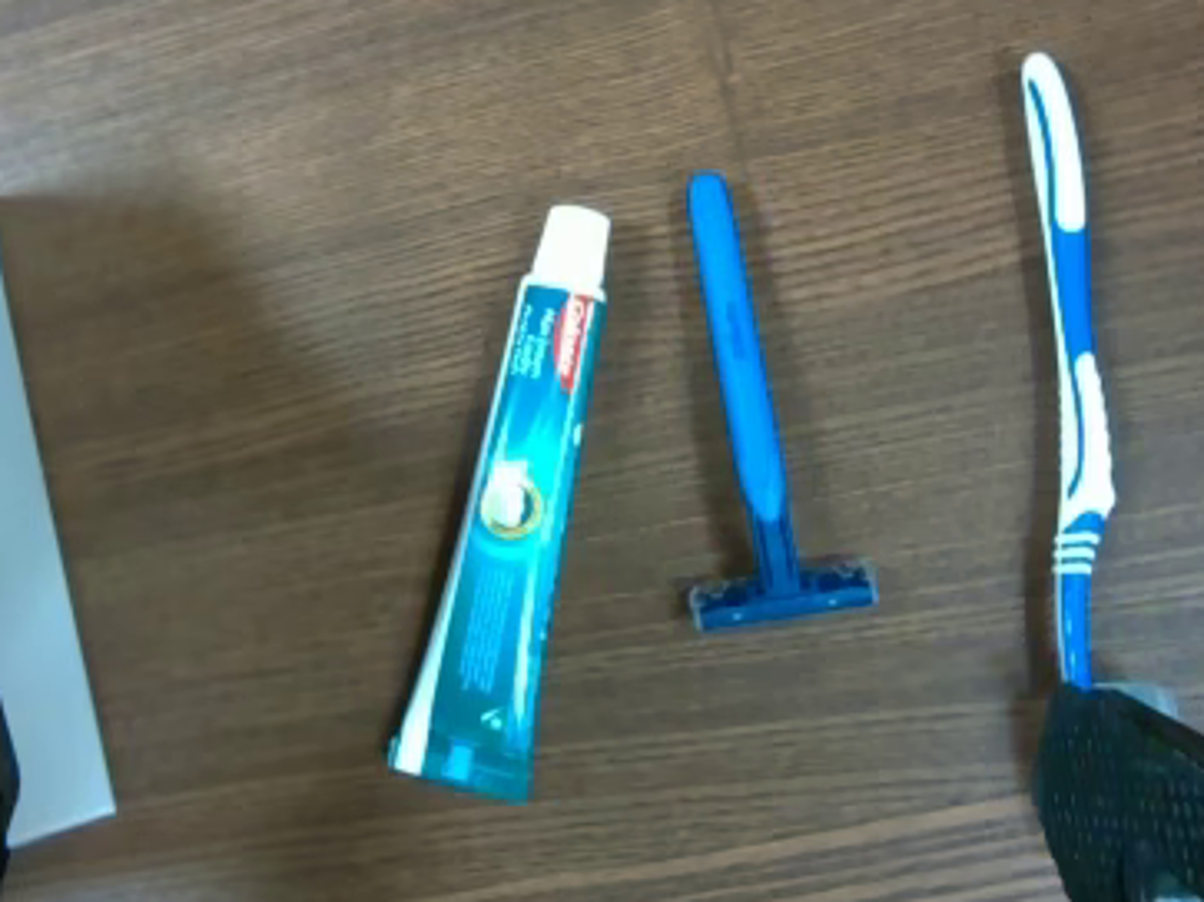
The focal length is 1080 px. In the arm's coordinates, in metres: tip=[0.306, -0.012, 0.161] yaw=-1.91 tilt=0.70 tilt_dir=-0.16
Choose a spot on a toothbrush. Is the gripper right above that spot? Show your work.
Toothbrush: at (1049, 124)
Going straight down, the gripper lands at: (658, 664)
Gap right in the image: about 0.101 m
Gap up in the image: about 0.130 m
Image right, in the arm's axes = (cos(yaw), sin(yaw)) = (cos(-1.91), sin(-1.91)) = (-0.333, -0.943)
Image up, in the arm's axes = (-sin(yaw), cos(yaw)) = (0.943, -0.333)
Move = gap right * image right + gap up * image up = 0.101 * (-0.333, -0.943) + 0.130 * (0.943, -0.333) = (0.089, -0.139) m
Target = tip + move = (0.306, -0.012) + (0.089, -0.139) = (0.395, -0.151) m
Length of the move = sqrt(0.089^2 + (-0.139)^2) = 0.165 m
Lined up (within 0.02 m)? 0.165 >= 0.02, so no
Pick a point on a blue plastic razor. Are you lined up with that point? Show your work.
Blue plastic razor: at (794, 588)
Going straight down, the gripper lands at: (658, 664)
Gap right in the image: about 0.033 m
Gap up in the image: about 0.018 m
Image right, in the arm's axes = (cos(yaw), sin(yaw)) = (cos(-1.91), sin(-1.91)) = (-0.333, -0.943)
Image up, in the arm's axes = (-sin(yaw), cos(yaw)) = (0.943, -0.333)
Move = gap right * image right + gap up * image up = 0.033 * (-0.333, -0.943) + 0.018 * (0.943, -0.333) = (0.006, -0.037) m
Target = tip + move = (0.306, -0.012) + (0.006, -0.037) = (0.312, -0.049) m
Length of the move = sqrt(0.006^2 + (-0.037)^2) = 0.037 m
Lined up (within 0.02 m)? 0.037 >= 0.02, so no
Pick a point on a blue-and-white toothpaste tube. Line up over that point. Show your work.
Blue-and-white toothpaste tube: at (462, 744)
Going straight down, the gripper lands at: (658, 664)
Gap right in the image: about -0.046 m
Gap up in the image: about -0.019 m
Image right, in the arm's axes = (cos(yaw), sin(yaw)) = (cos(-1.91), sin(-1.91)) = (-0.333, -0.943)
Image up, in the arm's axes = (-sin(yaw), cos(yaw)) = (0.943, -0.333)
Move = gap right * image right + gap up * image up = -0.046 * (-0.333, -0.943) + (-0.019) * (0.943, -0.333) = (-0.003, 0.050) m
Target = tip + move = (0.306, -0.012) + (-0.003, 0.050) = (0.303, 0.038) m
Length of the move = sqrt((-0.003)^2 + 0.050^2) = 0.050 m
Already lined up (within 0.02 m)? 0.050 >= 0.02, so no
